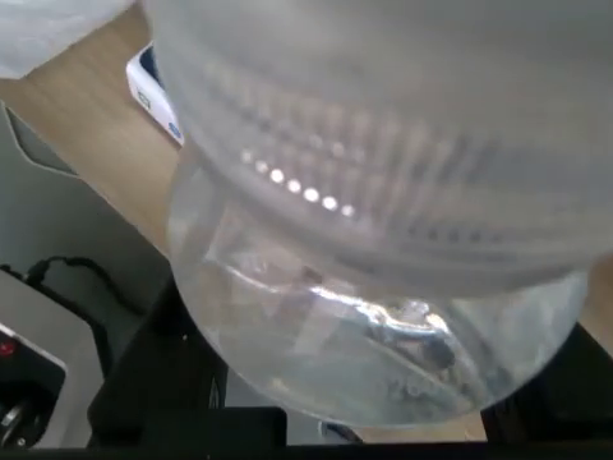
<question>Work out whether the spot at x=98, y=100 or the spot at x=98, y=291 is the more distant one.</question>
<answer>The spot at x=98, y=291.</answer>
<question>Has the spot at x=113, y=78 got more than 30cm of space between it and the camera? Write 1 for yes and 0 for no.</question>
<answer>1</answer>
<question>What distance separates the spot at x=98, y=100 from the spot at x=152, y=201? Roughly is fine.</question>
<answer>12cm.</answer>
<question>Need depth of the spot at x=83, y=142 from the camera. Roughly is fine.</question>
<answer>43cm.</answer>
<question>Checking: how far is the spot at x=152, y=201 from my camera right now? Roughly is fine.</question>
<answer>43cm.</answer>
<question>Is the spot at x=90, y=105 more than 60cm from where the picture was taken? Write 1 for yes and 0 for no.</question>
<answer>0</answer>
<question>What depth does the camera see the spot at x=87, y=93 at? Roughly is fine.</question>
<answer>44cm.</answer>
